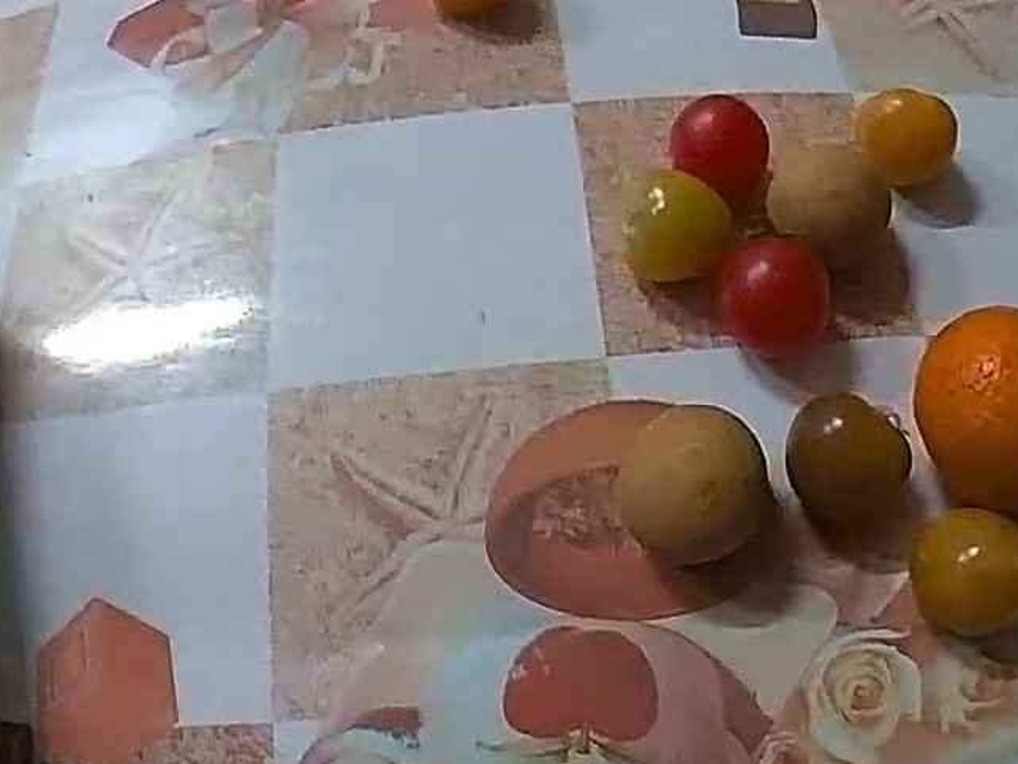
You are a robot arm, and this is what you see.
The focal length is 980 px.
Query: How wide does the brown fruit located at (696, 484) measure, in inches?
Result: 1.0 in.
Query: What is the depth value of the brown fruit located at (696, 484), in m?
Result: 0.157 m.
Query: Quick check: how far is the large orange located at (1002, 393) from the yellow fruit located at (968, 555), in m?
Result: 0.029 m.
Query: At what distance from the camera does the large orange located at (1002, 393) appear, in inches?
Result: 5.9 in.
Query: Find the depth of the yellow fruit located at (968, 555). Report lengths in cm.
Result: 15.6 cm.
